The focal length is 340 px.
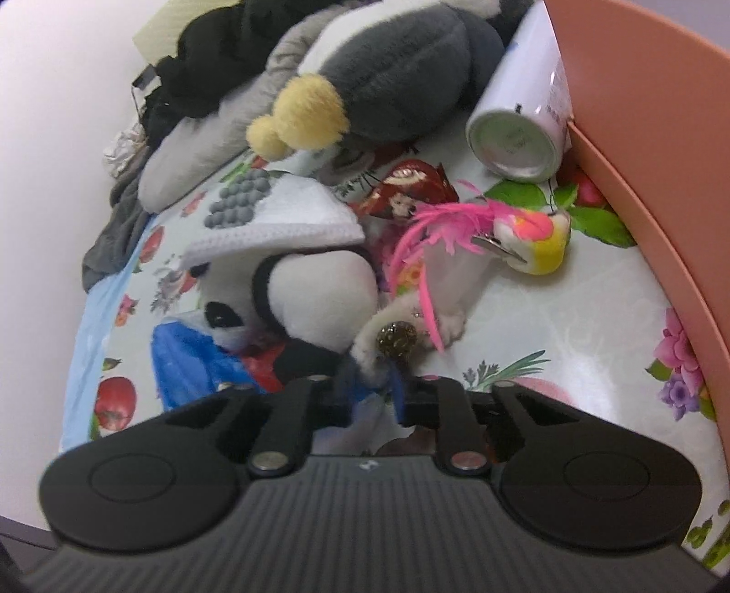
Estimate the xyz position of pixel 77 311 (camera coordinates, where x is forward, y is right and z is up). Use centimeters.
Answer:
(100.9, -120.1, -11.1)

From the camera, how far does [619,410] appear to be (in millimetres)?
109

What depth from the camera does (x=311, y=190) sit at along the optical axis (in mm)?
240

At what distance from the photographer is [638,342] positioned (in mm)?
117

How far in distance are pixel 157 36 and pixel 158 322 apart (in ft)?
5.771

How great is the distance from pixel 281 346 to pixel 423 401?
0.106m

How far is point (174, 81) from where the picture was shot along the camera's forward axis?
1.376ft

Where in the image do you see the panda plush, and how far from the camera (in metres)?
[315, 292], 0.163 metres

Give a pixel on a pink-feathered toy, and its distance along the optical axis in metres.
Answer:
(525, 233), 0.141 metres

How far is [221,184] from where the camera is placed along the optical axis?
420 mm

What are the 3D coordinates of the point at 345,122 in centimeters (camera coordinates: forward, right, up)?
(18.5, -1.4, 9.6)

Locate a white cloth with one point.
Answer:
(283, 219)

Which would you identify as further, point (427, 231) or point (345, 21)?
point (345, 21)

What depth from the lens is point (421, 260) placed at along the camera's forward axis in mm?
170

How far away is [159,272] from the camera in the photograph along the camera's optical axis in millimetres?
398

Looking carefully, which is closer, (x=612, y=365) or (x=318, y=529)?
(x=318, y=529)

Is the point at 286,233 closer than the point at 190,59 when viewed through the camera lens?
Yes

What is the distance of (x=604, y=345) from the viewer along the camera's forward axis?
12.6 cm

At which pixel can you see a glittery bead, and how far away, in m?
[395,338], 0.155 m

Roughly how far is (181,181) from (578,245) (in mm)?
552

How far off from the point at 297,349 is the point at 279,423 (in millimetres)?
85
